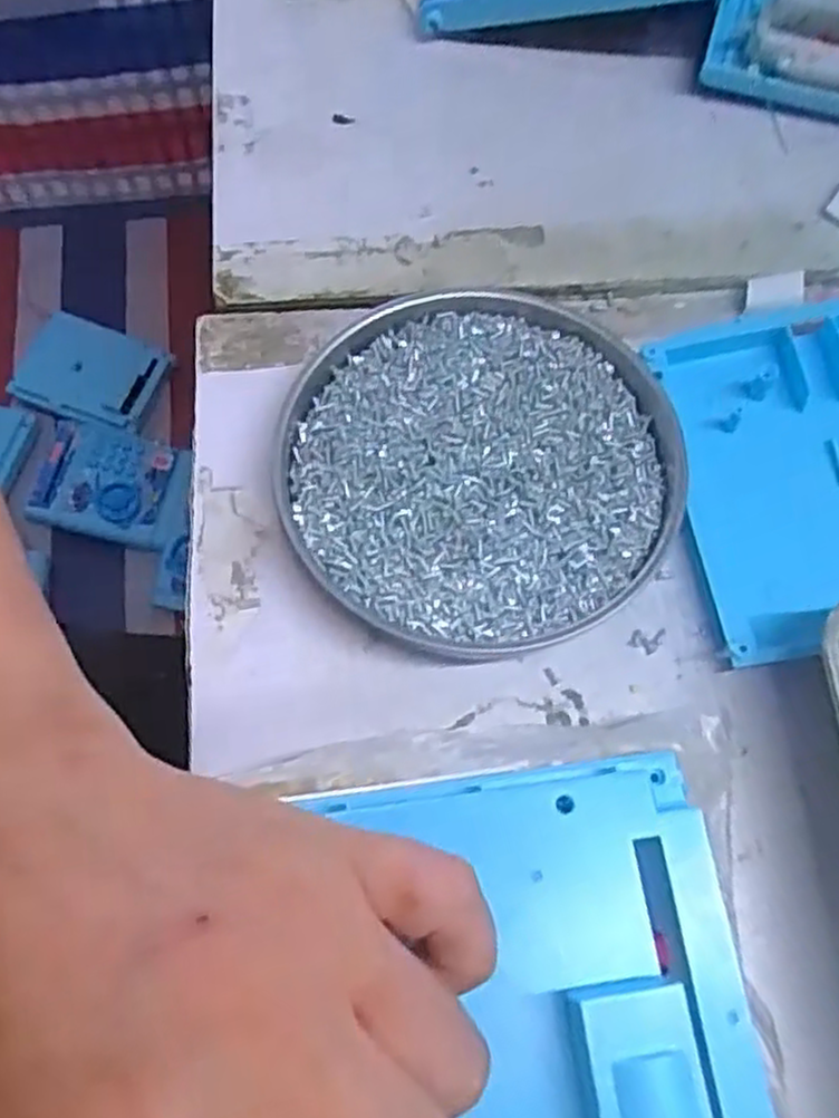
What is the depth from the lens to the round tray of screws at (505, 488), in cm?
30.9
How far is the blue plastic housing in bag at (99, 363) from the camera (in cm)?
107.5
